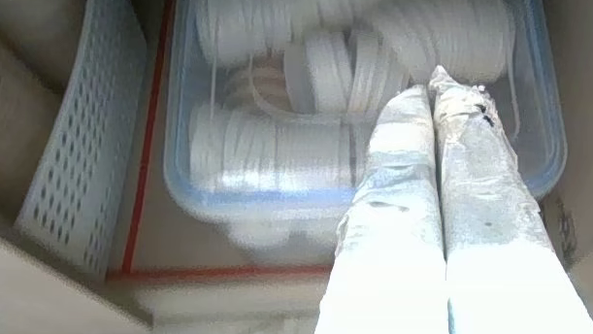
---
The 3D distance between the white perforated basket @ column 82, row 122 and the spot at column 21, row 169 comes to 8.2 cm.
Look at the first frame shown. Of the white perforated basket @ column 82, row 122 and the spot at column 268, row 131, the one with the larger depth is the white perforated basket @ column 82, row 122.
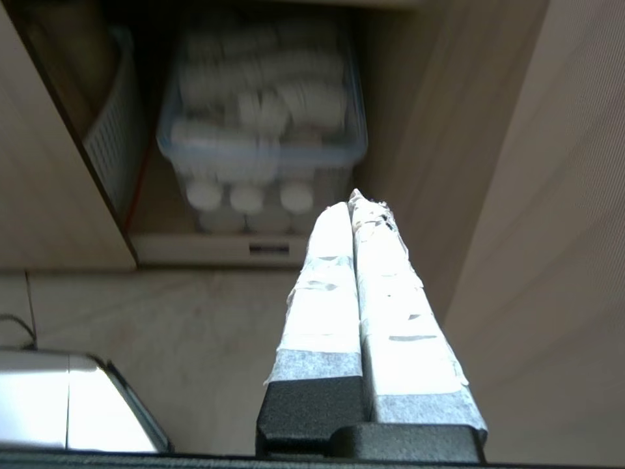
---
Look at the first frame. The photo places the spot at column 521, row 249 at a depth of 8.7 cm.
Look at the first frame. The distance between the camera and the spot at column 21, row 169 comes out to 51.7 cm.
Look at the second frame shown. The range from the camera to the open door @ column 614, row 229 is 22.9 cm.
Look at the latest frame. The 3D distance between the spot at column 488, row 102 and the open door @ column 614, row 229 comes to 15.3 cm.
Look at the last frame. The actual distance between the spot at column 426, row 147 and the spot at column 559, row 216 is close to 20.8 cm.
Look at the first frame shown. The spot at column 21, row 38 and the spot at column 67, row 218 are 16.2 cm apart.
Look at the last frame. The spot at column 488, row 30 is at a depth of 32.8 cm.
